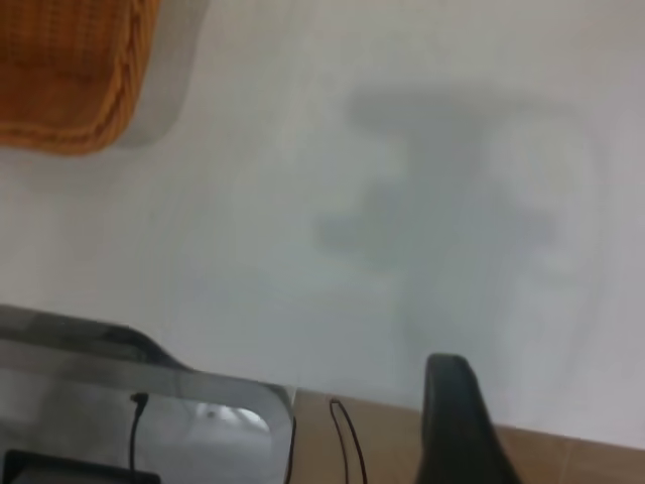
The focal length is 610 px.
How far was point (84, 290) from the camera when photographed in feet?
1.411

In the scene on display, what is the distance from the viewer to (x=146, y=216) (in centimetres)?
41.8

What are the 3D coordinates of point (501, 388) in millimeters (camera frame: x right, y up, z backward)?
(134, -103, -447)

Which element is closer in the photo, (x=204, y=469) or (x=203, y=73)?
(x=203, y=73)

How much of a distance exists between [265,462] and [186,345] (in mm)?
108

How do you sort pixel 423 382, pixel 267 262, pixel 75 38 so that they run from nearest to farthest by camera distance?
1. pixel 423 382
2. pixel 75 38
3. pixel 267 262

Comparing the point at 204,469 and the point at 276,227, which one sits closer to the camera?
the point at 276,227

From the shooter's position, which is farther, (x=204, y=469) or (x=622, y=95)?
(x=204, y=469)

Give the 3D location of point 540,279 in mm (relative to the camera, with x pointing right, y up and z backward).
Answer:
(155, -23, -429)

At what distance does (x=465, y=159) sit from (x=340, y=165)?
83 millimetres

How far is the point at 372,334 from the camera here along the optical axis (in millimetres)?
438

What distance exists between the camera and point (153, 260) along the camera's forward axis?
42.5 cm

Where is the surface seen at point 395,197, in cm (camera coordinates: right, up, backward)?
(5.3, 3.4, -41.5)

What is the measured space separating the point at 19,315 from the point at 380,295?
254 millimetres

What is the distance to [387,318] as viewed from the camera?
0.435 m

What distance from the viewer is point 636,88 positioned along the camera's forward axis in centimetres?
39.9

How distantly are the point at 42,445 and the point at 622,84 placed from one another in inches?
18.71

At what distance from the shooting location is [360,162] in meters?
0.410

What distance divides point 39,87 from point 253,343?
215mm

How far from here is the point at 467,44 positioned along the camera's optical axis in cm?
39.2

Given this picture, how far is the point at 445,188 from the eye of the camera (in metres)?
0.414

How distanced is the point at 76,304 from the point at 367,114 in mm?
240

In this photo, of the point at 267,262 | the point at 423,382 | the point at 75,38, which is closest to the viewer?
the point at 423,382
